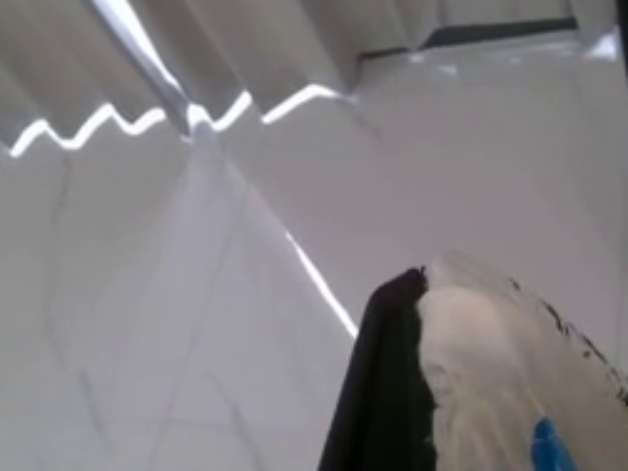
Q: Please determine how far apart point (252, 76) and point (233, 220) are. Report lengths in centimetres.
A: About 33.1cm, straight-line.
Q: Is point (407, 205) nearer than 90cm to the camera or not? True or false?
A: False.
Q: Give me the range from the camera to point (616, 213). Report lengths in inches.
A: Close to 54.6in.
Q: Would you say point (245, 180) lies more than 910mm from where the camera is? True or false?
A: True.
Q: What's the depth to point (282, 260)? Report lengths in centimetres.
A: It's 162.1cm away.
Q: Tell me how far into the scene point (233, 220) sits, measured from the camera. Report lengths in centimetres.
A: Somewhere near 174.3cm.
